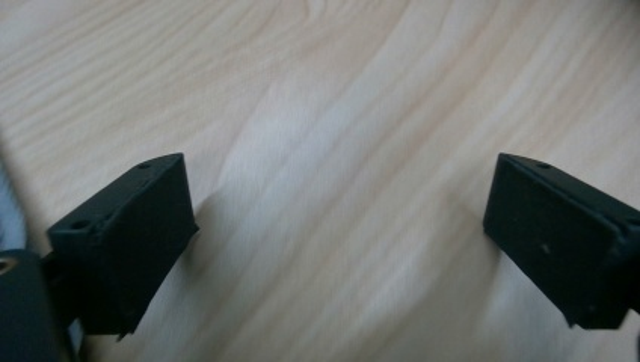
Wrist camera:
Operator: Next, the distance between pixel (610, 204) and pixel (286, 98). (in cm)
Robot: About 11.1cm
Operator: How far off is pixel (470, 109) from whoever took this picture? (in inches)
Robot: About 5.4in
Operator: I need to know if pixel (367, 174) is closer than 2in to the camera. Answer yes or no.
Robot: No
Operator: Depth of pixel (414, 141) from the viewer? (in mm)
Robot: About 133mm
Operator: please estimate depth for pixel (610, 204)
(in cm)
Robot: About 6.7cm
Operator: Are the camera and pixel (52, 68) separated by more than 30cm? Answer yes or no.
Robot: No
